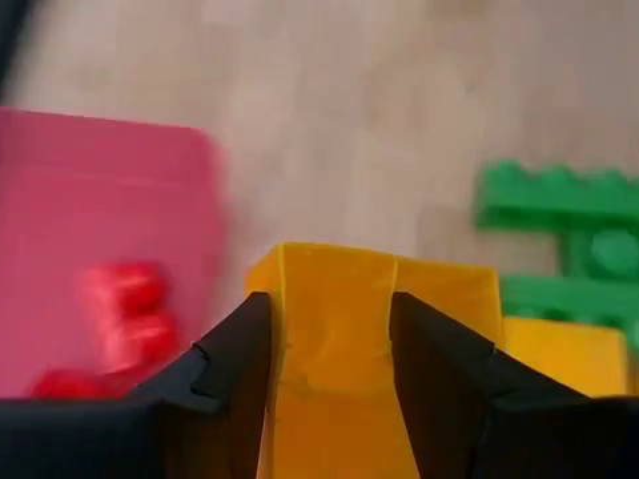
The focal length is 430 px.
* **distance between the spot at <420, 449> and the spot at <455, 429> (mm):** 17
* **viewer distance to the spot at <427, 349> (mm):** 80
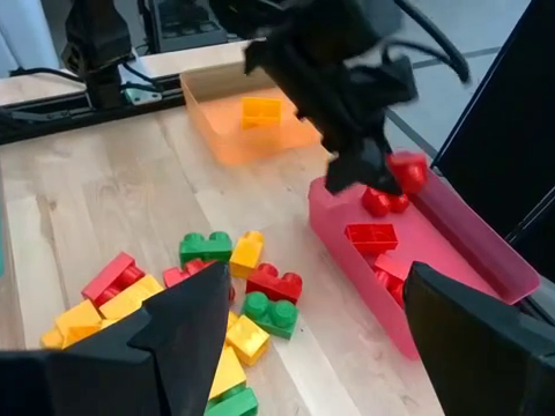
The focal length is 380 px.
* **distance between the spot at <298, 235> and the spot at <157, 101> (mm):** 356
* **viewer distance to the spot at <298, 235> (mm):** 521
